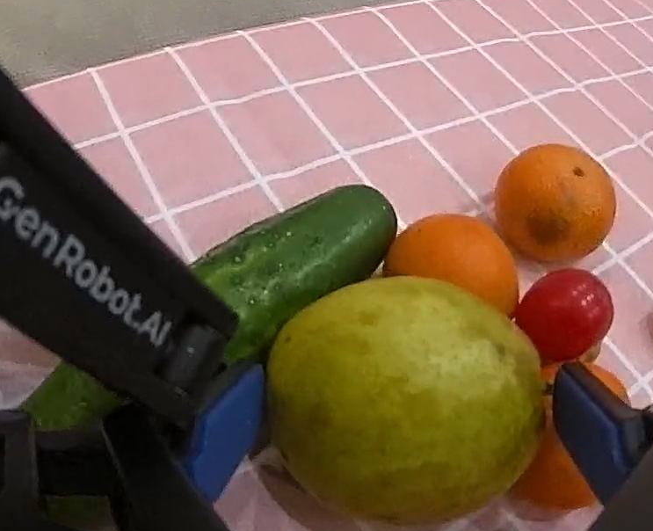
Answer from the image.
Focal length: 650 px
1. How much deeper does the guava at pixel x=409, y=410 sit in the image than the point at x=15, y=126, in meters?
0.080
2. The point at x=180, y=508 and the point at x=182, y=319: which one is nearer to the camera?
point at x=180, y=508
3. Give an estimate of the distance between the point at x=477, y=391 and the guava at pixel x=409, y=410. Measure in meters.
0.015
